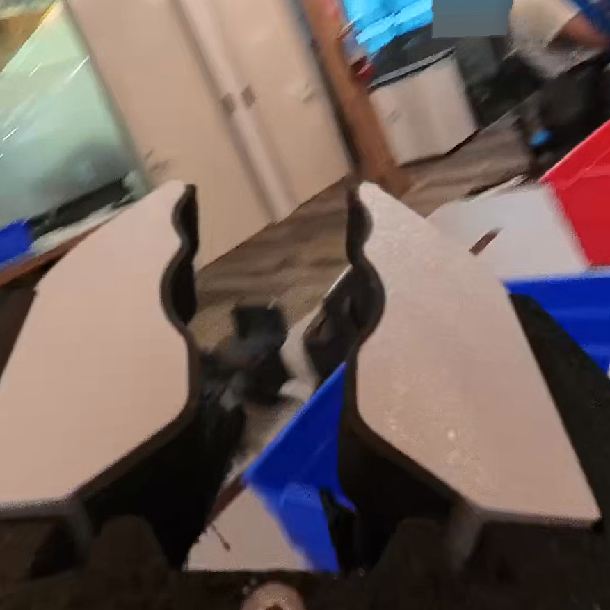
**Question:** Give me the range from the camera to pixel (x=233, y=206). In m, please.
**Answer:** 4.762 m.

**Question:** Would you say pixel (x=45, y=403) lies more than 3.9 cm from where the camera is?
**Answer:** Yes.

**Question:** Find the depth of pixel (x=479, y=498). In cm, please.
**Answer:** 6.8 cm.

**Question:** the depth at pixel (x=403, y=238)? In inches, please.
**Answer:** 4.2 in.

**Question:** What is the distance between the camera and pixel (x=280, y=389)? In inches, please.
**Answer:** 23.0 in.

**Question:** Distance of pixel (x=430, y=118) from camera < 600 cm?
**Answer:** Yes.

